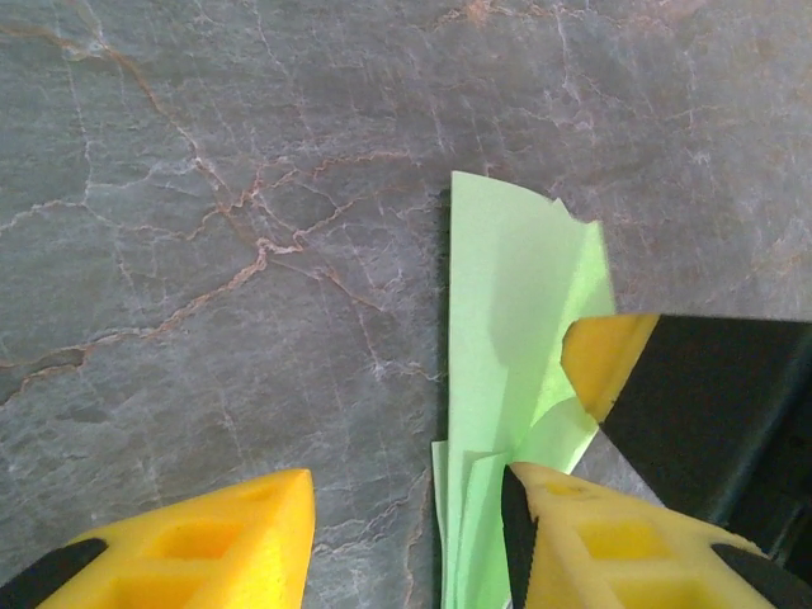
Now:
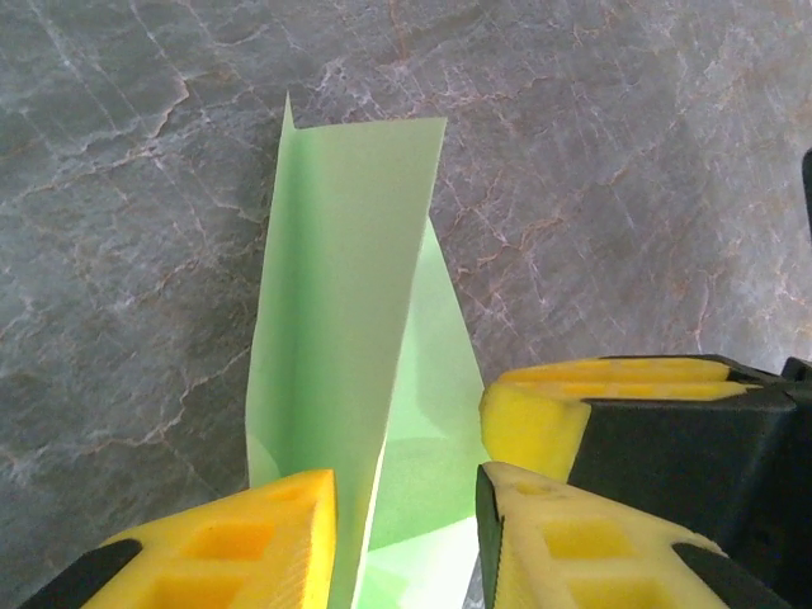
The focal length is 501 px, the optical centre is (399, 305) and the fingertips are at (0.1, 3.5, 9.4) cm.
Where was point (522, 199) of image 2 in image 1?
[648, 298]
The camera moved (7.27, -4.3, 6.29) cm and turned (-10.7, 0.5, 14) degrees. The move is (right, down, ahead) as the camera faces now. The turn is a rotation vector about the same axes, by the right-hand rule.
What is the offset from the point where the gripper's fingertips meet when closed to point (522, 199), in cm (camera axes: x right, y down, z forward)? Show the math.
Match in image 1: (648, 298)
Lens distortion: small
Corrected for the turn = (648, 298) rotated by (10.7, -0.5, -14) degrees = (629, 142)
Parallax in x = 629 − 522 = 107 px
Pixels from centre = 629 − 399 = 230 px
Depth = (focal length × move right − pixels from centre × move ahead) / parallax = (501 × 7.27 − 230 × 6.29) / 107 = (3642.27 − 1446.7) / 107 = 2195.57 / 107 = 20.5 cm
Right of the camera = (x − centre x) × depth / focal length = (522 − 399) × 20.5 / 501 = 5.0 cm
Down from the camera = (y − centre y) × depth / focal length = (199 − 305) × 20.5 / 501 = -4.3 cm
Offset = (right, down, depth) − fingertips = (5.0, -4.3, 20.5) − (0.1, 3.5, 9.4) = (4.9, -7.8, 11.1) cm
If I closed now, would that point be between the fingertips? no
